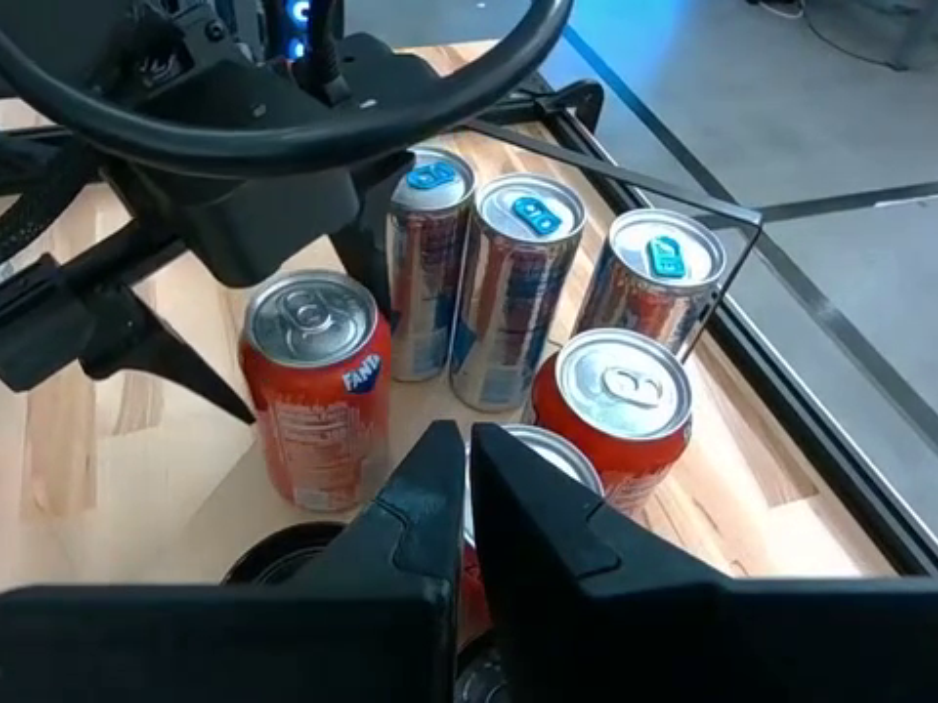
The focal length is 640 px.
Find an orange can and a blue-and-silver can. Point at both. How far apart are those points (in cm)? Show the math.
Orange can: pixel (610, 391), depth ≈ 24.6 cm
Blue-and-silver can: pixel (528, 221), depth ≈ 29.2 cm
Gap in the image plane ≈ 7.9 cm
Depth gap = 29.2 − 24.6 = 4.6 cm
Total distance = √(gap in the image plane² + depth gap²) = √(7.9² + 4.6²) = 9.1 cm
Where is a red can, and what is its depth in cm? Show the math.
Location: (315, 342)
Opposite edges: (251, 391), (387, 391)
Size in pixels = 387 − 251 = 136 px
Real size ≈ 5.8 cm
Depth = focal length × real size ÷ size in pixels = 640 × 5.8 ÷ 136 = 27.3 cm
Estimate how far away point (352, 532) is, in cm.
6.7
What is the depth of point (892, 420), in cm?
150.9
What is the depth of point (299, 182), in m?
0.173
